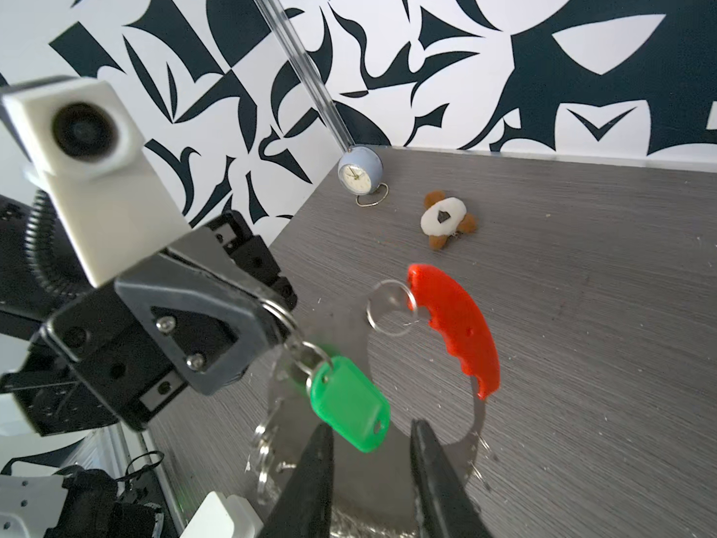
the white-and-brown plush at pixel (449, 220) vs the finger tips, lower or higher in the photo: Higher.
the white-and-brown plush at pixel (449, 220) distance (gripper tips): 45.0 centimeters.
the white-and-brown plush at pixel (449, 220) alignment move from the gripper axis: Right: 12.4 centimeters and down: 11.0 centimeters.
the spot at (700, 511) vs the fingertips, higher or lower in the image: Lower.
